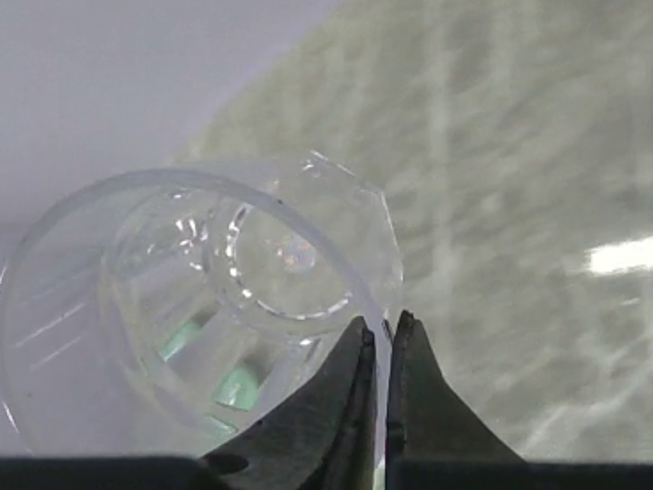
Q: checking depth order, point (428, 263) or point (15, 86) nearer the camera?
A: point (428, 263)
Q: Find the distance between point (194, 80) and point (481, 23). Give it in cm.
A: 27.2 centimetres
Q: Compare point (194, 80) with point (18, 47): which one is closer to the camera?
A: point (18, 47)
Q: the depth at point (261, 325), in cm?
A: 19.9 centimetres
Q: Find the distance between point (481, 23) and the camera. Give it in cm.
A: 28.8 centimetres
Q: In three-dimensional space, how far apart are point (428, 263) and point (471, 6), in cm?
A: 12.2 centimetres
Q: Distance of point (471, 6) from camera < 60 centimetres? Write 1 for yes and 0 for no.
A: 1
